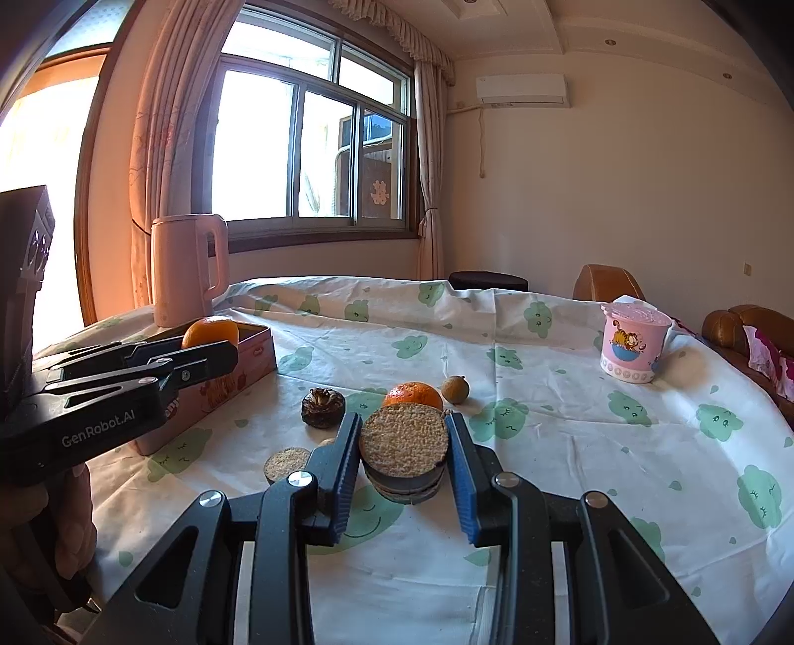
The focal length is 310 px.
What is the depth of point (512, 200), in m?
2.219
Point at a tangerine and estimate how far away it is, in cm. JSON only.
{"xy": [406, 393], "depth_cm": 22.5}
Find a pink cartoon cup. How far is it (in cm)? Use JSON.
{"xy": [635, 330], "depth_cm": 28.1}
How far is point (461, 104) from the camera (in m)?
2.113
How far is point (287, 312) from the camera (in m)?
0.502
